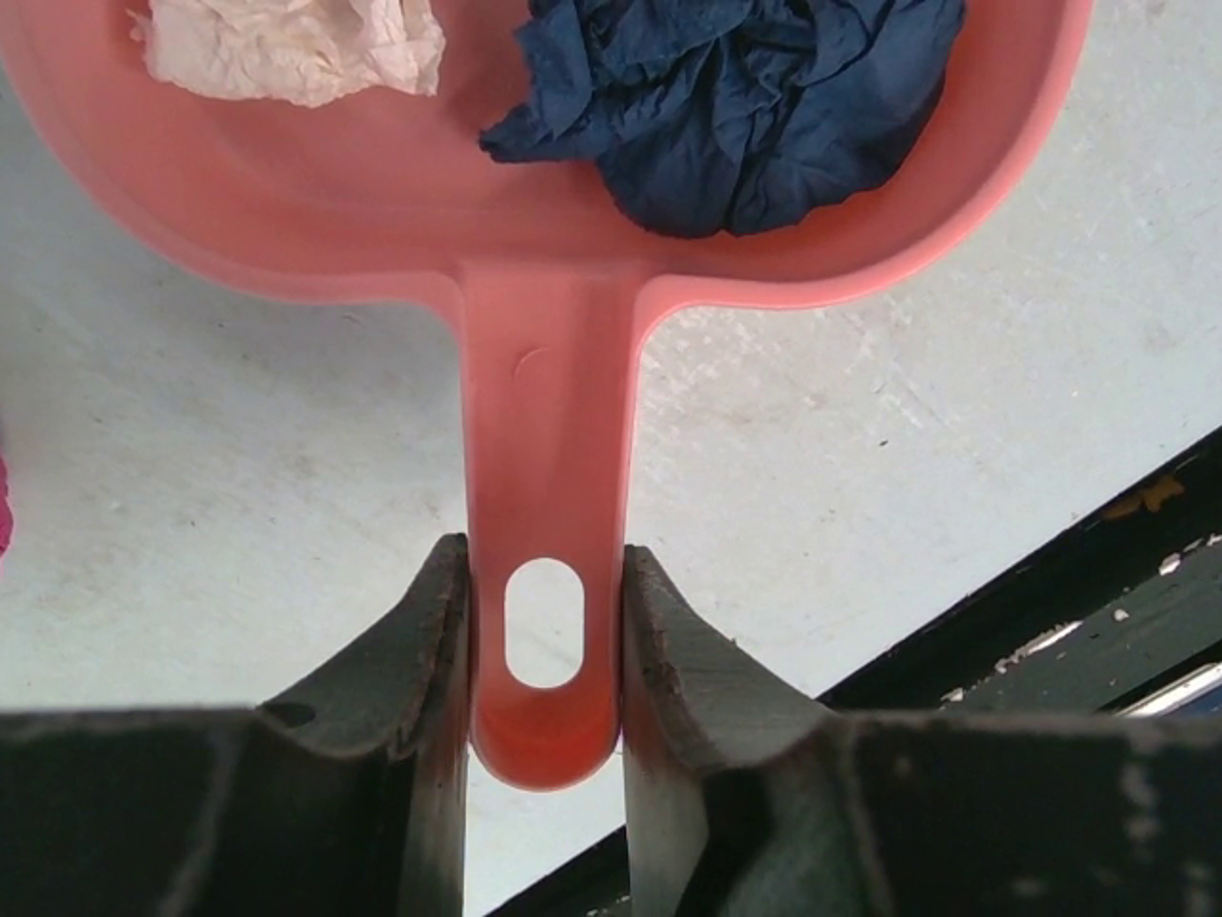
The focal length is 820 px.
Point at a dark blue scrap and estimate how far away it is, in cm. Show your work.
Pixel: (730, 96)
Edges: (503, 119), (927, 119)
Span in pixels = 927 − 503 = 424 px
True span ≈ 6.4 cm
Depth = focal length × true span / span in pixels = 820 × 6.4 / 424 = 12.4 cm
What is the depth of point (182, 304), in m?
0.152
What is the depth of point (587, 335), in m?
0.121
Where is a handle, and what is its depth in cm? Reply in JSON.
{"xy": [545, 650], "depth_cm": 21.7}
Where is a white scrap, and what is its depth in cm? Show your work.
Pixel: (291, 44)
Edges: (146, 54), (440, 54)
Span in pixels = 440 − 146 = 294 px
True span ≈ 4.2 cm
Depth = focal length × true span / span in pixels = 820 × 4.2 / 294 = 11.7 cm
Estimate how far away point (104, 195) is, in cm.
10.8
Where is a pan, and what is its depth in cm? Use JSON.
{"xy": [329, 182], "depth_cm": 13.6}
